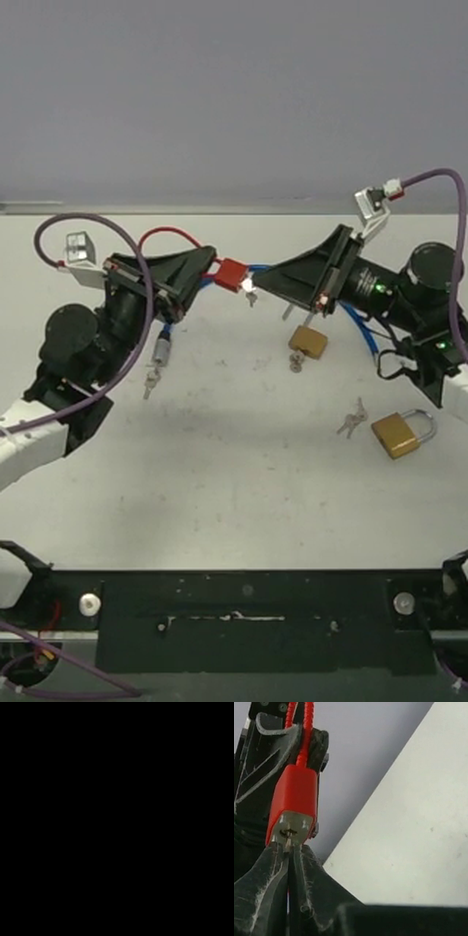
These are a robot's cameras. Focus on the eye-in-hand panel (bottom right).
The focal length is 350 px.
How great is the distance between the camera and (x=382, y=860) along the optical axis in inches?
26.72

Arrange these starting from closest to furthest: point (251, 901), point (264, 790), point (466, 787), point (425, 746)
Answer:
point (251, 901) < point (264, 790) < point (466, 787) < point (425, 746)

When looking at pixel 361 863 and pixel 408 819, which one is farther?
pixel 361 863

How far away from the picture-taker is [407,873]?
61.4 cm

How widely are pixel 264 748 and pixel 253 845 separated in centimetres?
9.0

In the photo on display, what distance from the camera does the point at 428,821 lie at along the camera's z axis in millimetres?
623

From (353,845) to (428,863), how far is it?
23.0 centimetres

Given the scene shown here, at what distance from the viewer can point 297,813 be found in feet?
0.495

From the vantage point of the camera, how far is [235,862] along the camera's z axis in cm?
32.1

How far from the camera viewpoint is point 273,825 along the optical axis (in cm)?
15.2

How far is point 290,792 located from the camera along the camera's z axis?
0.156 m

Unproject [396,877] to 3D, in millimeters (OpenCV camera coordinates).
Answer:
(77, 103, 631)

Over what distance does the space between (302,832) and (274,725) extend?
14.4 centimetres

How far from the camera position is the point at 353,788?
0.829 meters

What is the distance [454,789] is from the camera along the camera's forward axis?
607 mm

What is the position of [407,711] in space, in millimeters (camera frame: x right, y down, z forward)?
(123, -239, 788)

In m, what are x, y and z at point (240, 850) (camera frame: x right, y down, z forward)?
(-0.102, 0.030, 0.308)

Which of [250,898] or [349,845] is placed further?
[349,845]

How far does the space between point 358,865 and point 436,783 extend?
0.230 meters

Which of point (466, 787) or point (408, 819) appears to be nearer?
point (466, 787)

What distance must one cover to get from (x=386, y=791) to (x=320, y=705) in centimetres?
23.1

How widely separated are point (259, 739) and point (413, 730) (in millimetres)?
617

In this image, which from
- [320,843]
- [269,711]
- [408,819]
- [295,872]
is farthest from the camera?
[320,843]
